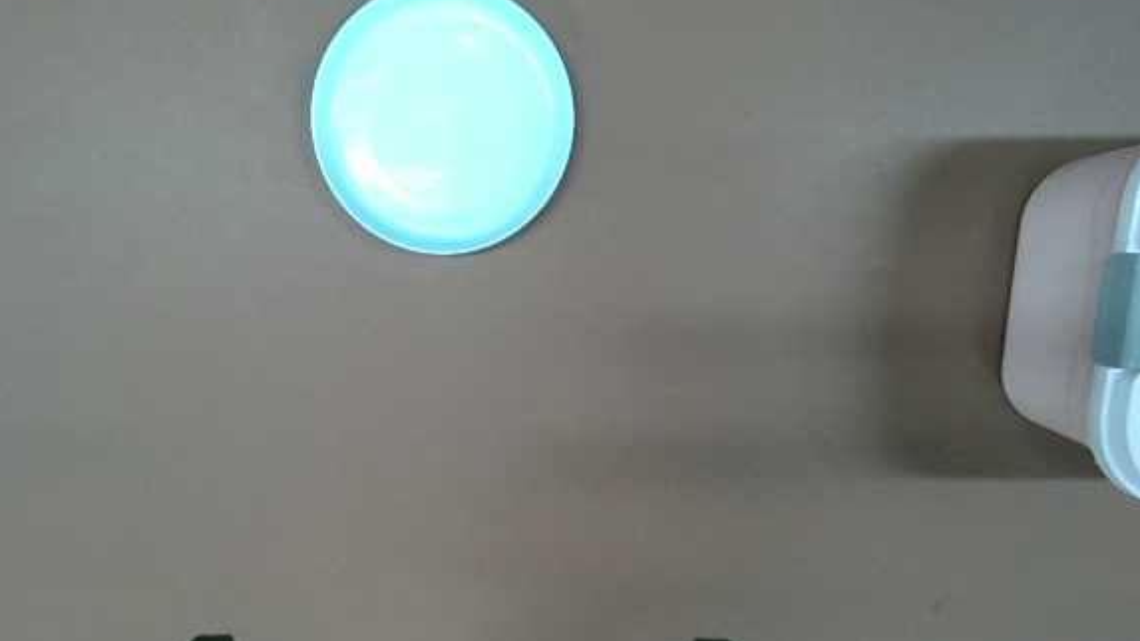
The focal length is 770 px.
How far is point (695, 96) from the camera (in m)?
0.556
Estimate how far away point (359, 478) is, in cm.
61.3
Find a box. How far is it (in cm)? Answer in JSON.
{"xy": [1087, 323], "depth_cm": 47.4}
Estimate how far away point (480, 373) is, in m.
0.596
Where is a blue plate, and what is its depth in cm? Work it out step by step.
Location: (442, 116)
Edges: (311, 118), (575, 118)
Span in the image = 575 - 311 = 264 px
Physical span ≈ 18.8 cm
Distance from the camera = focal length * physical span / span in the image = 770 * 18.8 / 264 = 54.8 cm
